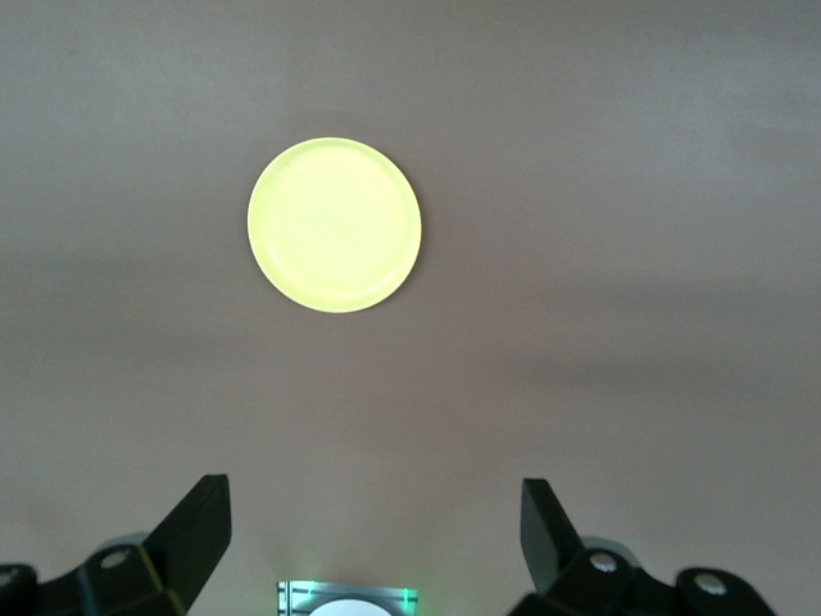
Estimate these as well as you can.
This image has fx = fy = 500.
In the approach direction, what's the distance between the fingertips and the yellow plate near (x=335, y=221)? Roughly is fine. Tell me briefly.
=> Something like 16 inches.
Is the yellow plate near (x=335, y=221) rightward of where the gripper currently is?
=> No.
To line the tool tip up with the yellow plate near (x=335, y=221), do you move up or down in the image? Tell me briefly.
=> Go up to aim at the yellow plate near (x=335, y=221).
